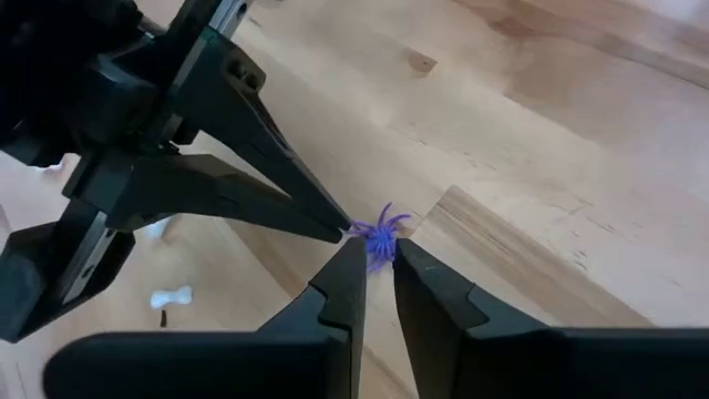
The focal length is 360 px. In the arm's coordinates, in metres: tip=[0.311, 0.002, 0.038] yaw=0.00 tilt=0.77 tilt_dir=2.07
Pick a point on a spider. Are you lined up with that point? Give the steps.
Spider: pixel (380, 234)
Spot straight below the gripper: (424, 272)
Offset right in the picture: about -0.018 m
Offset up in the picture: about 0.017 m
Picture right, in the arm's axes = (cos(yaw), sin(yaw)) = (cos(0.00), sin(0.00)) = (1.000, 0.000)
Picture up, in the arm's axes = (-sin(yaw), cos(yaw)) = (0.000, 1.000)
Move = offset right * picture right + offset up * picture up = -0.018 * (1.000, 0.000) + 0.017 * (0.000, 1.000) = (-0.018, 0.017) m
Target = tip + move = (0.311, 0.002) + (-0.018, 0.017) = (0.293, 0.019) m
Distance to move = sqrt((-0.018)^2 + 0.017^2) = 0.025 m
Lined up (within 0.02 m)? 0.025 >= 0.02, so no
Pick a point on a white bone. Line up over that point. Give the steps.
White bone: pixel (163, 297)
Spot straight below the gripper: (424, 272)
Offset right in the picture: about -0.141 m
Offset up in the picture: about -0.009 m
Picture right, in the arm's axes = (cos(yaw), sin(yaw)) = (cos(0.00), sin(0.00)) = (1.000, 0.000)
Picture up, in the arm's axes = (-sin(yaw), cos(yaw)) = (0.000, 1.000)
Move = offset right * picture right + offset up * picture up = -0.141 * (1.000, 0.000) + (-0.009) * (0.000, 1.000) = (-0.141, -0.009) m
Target = tip + move = (0.311, 0.002) + (-0.141, -0.009) = (0.170, -0.007) m
Distance to move = sqrt((-0.141)^2 + (-0.009)^2) = 0.141 m
Lined up to begin with (within 0.02 m)? 0.141 >= 0.02, so no
